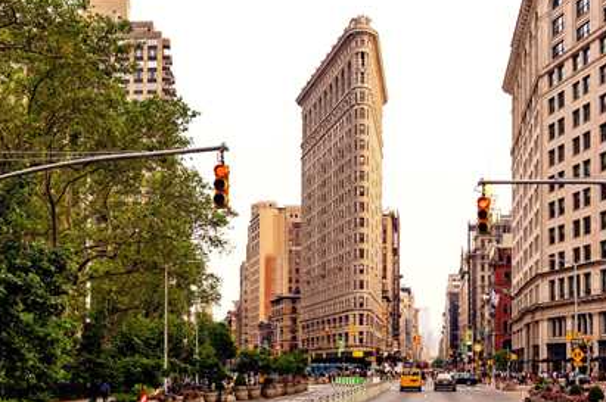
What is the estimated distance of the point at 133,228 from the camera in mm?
50432

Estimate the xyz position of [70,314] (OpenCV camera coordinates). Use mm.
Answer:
(-12827, 6256, 51965)

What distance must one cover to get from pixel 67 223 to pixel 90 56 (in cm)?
1701

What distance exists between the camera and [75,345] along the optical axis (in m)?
47.4

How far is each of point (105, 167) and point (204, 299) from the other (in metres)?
24.0

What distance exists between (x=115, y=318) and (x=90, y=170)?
21635mm

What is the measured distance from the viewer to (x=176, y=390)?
70.2 m

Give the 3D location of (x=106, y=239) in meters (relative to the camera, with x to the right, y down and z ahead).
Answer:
(-10.44, 2.04, 50.24)

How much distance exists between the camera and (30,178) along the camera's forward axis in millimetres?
34050

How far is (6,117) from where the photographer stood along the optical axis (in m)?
40.5

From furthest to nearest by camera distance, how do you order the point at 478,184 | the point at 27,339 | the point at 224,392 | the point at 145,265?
the point at 224,392 → the point at 145,265 → the point at 27,339 → the point at 478,184

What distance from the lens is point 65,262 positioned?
104 ft

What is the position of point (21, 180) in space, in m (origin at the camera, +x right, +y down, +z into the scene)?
(-9.58, -0.70, 32.17)

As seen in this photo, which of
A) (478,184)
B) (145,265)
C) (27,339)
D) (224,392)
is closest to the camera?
(478,184)

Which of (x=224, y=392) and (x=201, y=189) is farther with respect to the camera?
(x=224, y=392)

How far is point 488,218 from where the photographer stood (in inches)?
943

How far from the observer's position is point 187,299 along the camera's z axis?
66295 millimetres

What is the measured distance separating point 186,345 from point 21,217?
49864 millimetres

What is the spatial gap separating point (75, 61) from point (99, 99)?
386 centimetres

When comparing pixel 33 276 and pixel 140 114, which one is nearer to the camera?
pixel 33 276

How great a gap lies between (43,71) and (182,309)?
119 feet

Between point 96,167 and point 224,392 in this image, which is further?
point 224,392

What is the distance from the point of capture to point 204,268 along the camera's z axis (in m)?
61.6
